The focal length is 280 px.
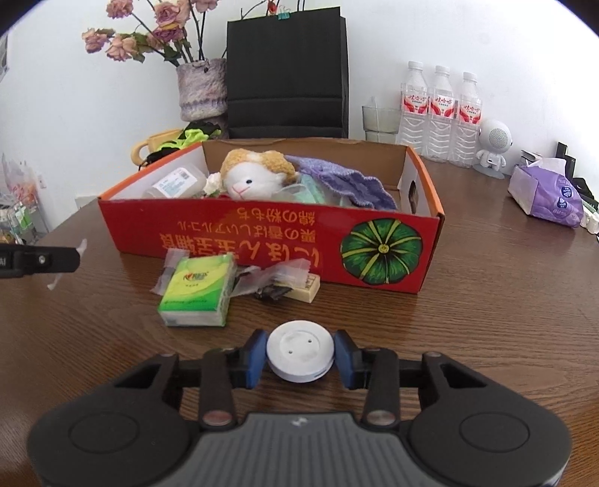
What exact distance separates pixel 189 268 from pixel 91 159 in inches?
42.43

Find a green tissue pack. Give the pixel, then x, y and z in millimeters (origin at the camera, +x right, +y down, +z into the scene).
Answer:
(198, 296), at (-73, 19, 190)

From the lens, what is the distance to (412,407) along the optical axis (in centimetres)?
13.7

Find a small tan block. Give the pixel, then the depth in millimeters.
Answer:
(305, 290), 204 millimeters

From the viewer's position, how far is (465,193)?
0.395m

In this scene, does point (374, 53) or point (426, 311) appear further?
point (374, 53)

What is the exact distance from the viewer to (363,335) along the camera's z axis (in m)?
0.184

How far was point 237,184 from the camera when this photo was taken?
28.6 centimetres

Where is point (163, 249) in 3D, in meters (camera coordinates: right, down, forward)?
(-0.135, -0.021, 0.251)

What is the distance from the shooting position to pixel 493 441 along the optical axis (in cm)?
4.0

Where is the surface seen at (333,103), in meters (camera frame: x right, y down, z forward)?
(0.063, -0.321, 0.466)

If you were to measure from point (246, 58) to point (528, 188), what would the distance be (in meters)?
0.587

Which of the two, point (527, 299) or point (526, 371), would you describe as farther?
point (527, 299)

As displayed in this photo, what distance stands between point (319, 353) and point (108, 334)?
174 millimetres

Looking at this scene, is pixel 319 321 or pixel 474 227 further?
pixel 474 227

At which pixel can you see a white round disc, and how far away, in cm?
[300, 350], 13.9 cm

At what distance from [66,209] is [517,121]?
1.865m

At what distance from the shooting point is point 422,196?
0.735ft

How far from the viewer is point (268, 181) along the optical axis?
0.959ft

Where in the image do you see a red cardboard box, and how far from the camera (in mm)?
[262,232], 208 mm

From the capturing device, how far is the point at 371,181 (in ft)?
0.729

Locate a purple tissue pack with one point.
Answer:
[547,195]
